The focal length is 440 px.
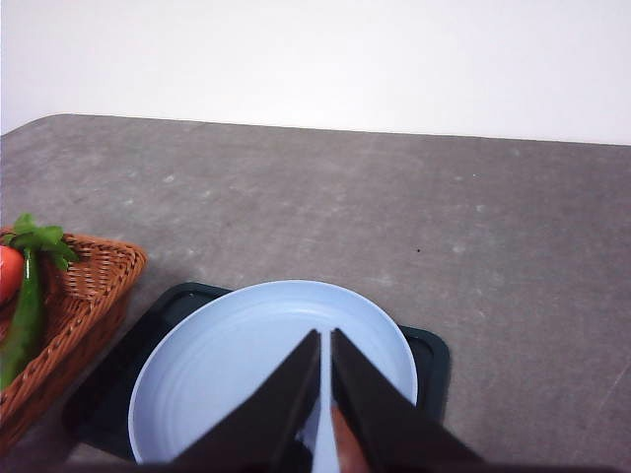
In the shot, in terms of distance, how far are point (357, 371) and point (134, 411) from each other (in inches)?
10.34

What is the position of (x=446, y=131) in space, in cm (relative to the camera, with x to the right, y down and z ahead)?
(18.4, -15.7, 67.4)

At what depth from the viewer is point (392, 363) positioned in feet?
1.085

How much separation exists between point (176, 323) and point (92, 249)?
0.346 feet

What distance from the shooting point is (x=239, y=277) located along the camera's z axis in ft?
1.480

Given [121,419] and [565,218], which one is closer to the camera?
[121,419]

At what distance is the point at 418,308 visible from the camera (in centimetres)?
39.7

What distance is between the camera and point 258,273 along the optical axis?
453mm

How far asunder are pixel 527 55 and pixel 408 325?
415mm

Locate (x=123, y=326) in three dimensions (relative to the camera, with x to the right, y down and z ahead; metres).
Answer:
(-0.183, 0.083, 0.409)

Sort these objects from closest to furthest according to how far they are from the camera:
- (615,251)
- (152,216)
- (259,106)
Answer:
(615,251) → (152,216) → (259,106)

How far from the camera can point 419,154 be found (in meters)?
0.633

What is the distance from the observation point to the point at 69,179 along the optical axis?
0.656 metres

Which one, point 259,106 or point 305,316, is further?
point 259,106

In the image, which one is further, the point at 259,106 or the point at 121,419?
the point at 259,106

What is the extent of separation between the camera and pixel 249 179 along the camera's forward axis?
0.615 metres

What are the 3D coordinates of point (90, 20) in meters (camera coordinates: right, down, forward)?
(-0.394, -0.363, 0.754)

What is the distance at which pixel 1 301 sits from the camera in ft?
1.344

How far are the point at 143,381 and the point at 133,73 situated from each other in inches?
25.37

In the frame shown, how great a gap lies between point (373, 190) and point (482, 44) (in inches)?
9.64

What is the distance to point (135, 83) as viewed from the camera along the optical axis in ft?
2.628

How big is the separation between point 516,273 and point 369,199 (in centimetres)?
19.6

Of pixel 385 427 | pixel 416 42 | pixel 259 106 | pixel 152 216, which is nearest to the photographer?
pixel 385 427
